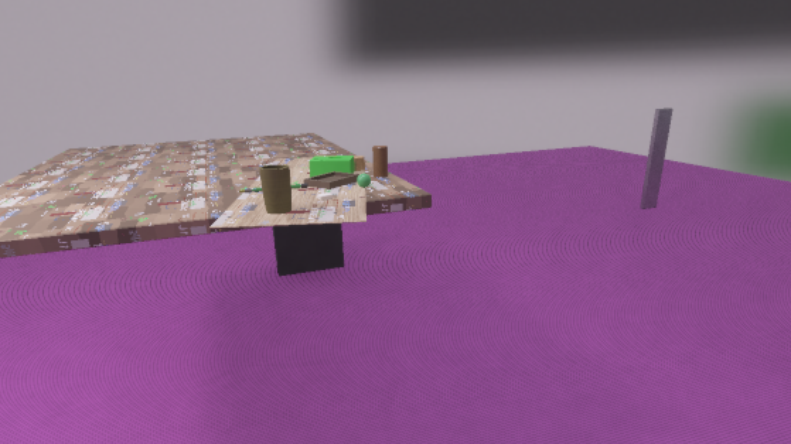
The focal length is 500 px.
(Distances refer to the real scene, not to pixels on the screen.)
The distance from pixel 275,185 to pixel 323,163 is 32.9 centimeters.
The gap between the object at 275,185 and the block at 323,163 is 27.7 centimeters.
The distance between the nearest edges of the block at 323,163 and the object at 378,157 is 5.3 centimeters.
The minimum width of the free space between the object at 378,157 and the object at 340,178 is 5.2 centimeters.
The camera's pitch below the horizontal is 16°.
